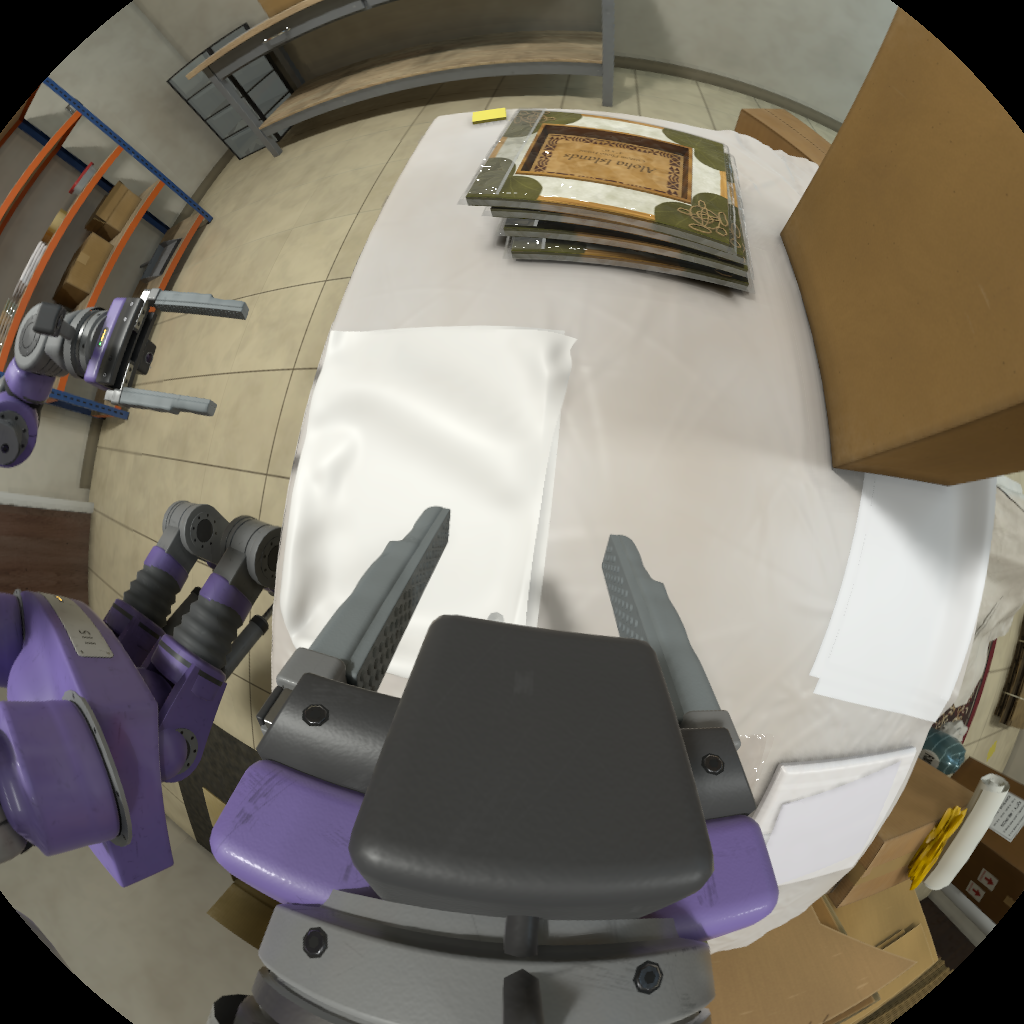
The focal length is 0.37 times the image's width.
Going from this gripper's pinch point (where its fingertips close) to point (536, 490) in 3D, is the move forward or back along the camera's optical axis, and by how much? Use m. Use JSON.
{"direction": "forward", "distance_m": 0.129}

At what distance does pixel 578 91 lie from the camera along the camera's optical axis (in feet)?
3.15

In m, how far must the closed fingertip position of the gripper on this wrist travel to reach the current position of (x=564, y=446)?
0.15

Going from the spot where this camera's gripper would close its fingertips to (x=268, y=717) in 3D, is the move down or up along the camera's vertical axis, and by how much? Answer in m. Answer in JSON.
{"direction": "down", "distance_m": 0.027}

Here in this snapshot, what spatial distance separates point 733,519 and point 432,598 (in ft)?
0.85

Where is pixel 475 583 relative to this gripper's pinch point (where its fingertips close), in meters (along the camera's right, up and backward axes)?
(-0.036, -0.046, -0.136)

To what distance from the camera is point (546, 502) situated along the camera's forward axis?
30.1cm

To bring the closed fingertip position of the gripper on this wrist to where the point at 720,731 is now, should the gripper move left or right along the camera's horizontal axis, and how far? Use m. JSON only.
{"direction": "right", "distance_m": 0.032}

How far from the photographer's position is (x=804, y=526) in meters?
0.27

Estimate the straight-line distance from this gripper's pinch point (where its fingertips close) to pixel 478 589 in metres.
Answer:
0.15

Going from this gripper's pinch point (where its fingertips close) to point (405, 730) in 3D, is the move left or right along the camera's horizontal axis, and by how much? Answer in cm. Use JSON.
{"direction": "left", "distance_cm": 1.7}

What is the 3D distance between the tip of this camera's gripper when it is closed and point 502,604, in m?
0.14

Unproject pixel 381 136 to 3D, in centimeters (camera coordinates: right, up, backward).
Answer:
(-59.0, 169.8, -106.6)

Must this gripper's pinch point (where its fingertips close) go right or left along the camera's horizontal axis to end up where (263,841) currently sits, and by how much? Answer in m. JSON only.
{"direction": "left", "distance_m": 0.038}

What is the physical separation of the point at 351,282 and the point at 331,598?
336 millimetres

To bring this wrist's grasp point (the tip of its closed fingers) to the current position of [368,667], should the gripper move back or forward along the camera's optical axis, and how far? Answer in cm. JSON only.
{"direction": "back", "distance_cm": 8.8}

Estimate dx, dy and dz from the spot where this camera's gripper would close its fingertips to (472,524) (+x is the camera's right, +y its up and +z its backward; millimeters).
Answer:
(-39, 2, -139)

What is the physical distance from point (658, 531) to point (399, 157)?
171.5cm

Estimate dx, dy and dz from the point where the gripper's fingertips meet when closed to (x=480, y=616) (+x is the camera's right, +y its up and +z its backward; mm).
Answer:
(-32, -72, -131)

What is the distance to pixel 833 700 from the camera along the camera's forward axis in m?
0.25
